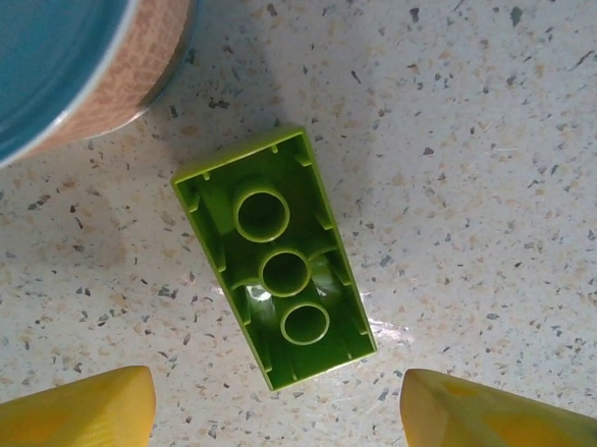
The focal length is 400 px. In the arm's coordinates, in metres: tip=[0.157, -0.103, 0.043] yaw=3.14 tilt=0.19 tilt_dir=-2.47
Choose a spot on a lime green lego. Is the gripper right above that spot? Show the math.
Lime green lego: pixel (256, 231)
Where the gripper would land: (267, 346)
Offset right in the picture ≈ -0.002 m
Offset up in the picture ≈ 0.034 m
Picture right, in the arm's axes = (cos(yaw), sin(yaw)) = (cos(3.14), sin(3.14)) = (-1.000, 0.002)
Picture up, in the arm's axes = (-sin(yaw), cos(yaw)) = (-0.002, -1.000)
Move = offset right × picture right + offset up × picture up = -0.002 × (-1.000, 0.002) + 0.034 × (-0.002, -1.000) = (0.002, -0.034) m
Goal = tip + move = (0.157, -0.103) + (0.002, -0.034) = (0.159, -0.137) m
Distance to move = √(0.002² + (-0.034)²) = 0.034 m
Lined up (within 0.02 m)? 0.034 ≥ 0.02, so no
